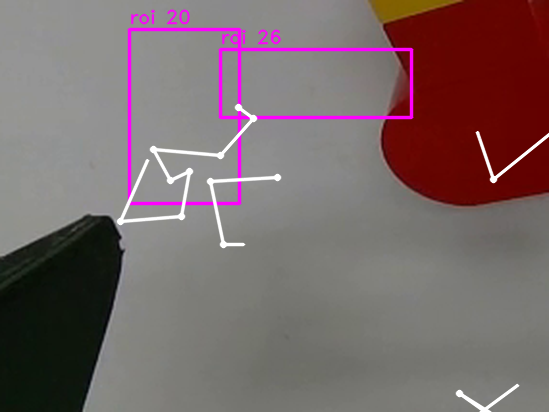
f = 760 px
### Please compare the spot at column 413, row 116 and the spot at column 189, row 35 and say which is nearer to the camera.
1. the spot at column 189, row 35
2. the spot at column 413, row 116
2

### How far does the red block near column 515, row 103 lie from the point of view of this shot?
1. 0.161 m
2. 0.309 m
1

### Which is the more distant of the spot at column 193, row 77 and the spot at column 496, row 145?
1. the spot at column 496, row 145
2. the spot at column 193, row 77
2

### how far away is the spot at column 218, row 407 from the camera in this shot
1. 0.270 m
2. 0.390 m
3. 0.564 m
1

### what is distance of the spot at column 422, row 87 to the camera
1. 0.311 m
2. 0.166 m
2

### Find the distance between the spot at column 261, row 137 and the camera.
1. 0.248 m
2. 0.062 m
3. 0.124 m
1

